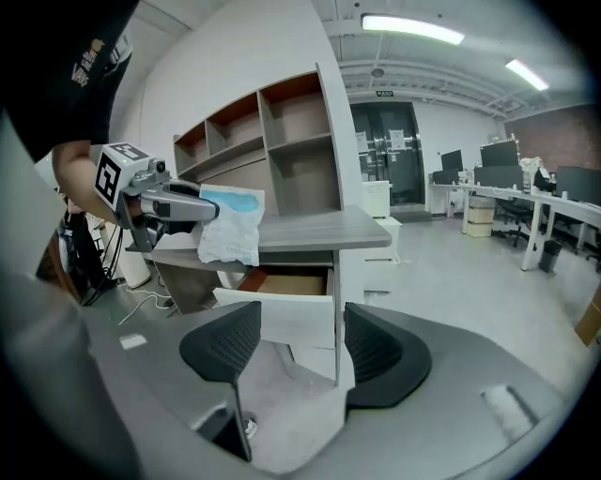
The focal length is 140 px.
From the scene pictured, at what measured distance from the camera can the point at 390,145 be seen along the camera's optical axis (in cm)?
257.2

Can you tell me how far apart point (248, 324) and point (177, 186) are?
0.228 m

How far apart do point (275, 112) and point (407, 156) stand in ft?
11.318

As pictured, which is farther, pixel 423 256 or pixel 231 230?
pixel 423 256

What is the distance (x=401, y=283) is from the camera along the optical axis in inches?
42.87

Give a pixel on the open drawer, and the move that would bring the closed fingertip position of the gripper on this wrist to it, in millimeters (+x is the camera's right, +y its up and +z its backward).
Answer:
(283, 314), offset (-21, -63, -85)

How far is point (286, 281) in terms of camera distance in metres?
0.348

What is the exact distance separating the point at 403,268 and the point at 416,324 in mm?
1630

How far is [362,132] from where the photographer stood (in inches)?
104.00

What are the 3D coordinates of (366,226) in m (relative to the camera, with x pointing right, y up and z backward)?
(0.127, 0.019, -0.263)

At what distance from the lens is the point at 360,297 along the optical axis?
768 mm

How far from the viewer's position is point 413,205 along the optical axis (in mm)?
2787

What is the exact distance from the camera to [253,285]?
312 mm

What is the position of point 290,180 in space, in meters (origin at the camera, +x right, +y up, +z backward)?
(-0.053, 0.260, -0.629)

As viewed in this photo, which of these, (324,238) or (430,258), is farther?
(430,258)

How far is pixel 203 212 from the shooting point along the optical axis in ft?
0.519

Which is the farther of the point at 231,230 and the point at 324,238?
the point at 324,238

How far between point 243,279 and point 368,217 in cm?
33.0
